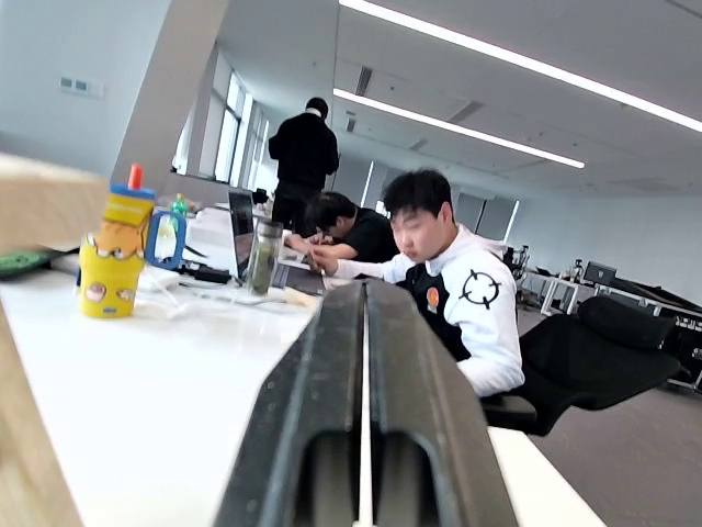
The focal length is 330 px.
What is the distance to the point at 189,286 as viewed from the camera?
2.444ft

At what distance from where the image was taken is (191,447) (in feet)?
1.000

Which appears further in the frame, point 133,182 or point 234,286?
point 234,286

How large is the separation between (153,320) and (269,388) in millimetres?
574

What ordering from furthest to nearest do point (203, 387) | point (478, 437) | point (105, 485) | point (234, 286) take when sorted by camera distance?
point (234, 286) > point (203, 387) > point (105, 485) > point (478, 437)

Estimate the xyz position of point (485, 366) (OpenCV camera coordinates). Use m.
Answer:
(0.296, 0.202, 0.774)

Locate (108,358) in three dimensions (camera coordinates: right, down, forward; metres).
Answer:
(-0.306, 0.097, 0.408)

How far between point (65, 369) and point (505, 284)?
32.74 inches

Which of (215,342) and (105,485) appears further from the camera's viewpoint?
(215,342)

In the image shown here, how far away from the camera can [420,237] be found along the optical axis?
0.939 m

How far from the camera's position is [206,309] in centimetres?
63.5

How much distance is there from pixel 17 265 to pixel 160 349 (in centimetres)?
40.7

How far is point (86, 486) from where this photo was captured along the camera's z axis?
243mm

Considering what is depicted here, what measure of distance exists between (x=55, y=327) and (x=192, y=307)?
0.202 m

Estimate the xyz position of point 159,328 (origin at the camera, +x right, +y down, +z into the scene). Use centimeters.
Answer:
(-30.5, 7.6, 51.4)

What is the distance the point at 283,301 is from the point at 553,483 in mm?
612

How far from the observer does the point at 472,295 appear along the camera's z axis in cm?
83.3

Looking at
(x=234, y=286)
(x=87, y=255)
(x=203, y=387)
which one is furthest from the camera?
(x=234, y=286)

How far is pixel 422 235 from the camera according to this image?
3.075 feet

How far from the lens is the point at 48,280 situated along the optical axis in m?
0.594

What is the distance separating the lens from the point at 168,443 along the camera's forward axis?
0.993ft

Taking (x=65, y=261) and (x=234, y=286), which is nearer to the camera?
(x=65, y=261)

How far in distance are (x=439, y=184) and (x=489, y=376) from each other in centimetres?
52.2
